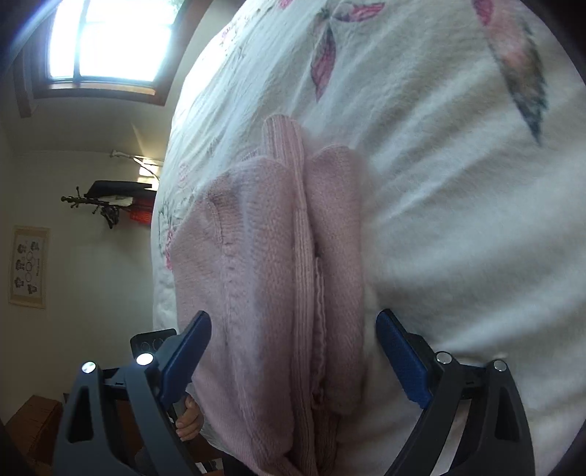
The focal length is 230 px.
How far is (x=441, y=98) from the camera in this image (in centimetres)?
6.1

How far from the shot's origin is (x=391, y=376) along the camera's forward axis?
0.086m

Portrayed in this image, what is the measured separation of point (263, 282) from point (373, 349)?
6.3cm

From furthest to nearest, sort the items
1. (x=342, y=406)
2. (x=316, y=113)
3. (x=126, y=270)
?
(x=126, y=270), (x=316, y=113), (x=342, y=406)

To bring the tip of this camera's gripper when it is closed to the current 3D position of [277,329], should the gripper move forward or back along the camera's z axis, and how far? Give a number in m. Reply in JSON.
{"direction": "back", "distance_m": 0.030}

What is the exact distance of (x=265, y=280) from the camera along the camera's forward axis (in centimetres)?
10.2

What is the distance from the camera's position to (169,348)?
0.254ft

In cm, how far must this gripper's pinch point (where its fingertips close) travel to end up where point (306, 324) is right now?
2.7

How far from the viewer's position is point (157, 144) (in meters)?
2.118

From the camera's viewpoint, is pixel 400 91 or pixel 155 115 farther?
pixel 155 115

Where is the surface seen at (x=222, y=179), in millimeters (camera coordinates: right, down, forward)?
(-50, -49, 147)

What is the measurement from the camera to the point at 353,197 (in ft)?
0.349

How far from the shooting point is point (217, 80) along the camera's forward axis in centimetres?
37.4

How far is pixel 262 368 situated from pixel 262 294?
0.037 meters

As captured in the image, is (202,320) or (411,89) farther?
(202,320)

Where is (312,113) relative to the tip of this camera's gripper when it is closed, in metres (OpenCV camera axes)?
(0.012, -0.128, 0.002)

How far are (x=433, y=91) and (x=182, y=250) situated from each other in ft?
0.718

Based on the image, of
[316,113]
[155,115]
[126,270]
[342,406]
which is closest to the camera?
[342,406]

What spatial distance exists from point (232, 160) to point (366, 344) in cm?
23.8

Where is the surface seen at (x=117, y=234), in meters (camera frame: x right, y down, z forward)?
(-1.959, -0.171, 1.928)

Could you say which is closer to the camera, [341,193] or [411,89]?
[411,89]

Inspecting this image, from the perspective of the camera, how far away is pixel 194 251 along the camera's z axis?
0.180m

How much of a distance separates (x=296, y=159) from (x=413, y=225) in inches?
3.04

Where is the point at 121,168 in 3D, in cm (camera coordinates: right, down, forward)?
(-207.5, -98.6, 198.9)

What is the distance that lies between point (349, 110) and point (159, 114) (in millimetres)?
2521

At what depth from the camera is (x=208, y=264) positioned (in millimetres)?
165

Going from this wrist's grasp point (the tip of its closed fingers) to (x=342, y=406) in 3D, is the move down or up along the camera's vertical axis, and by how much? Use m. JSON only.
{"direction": "down", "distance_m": 0.049}
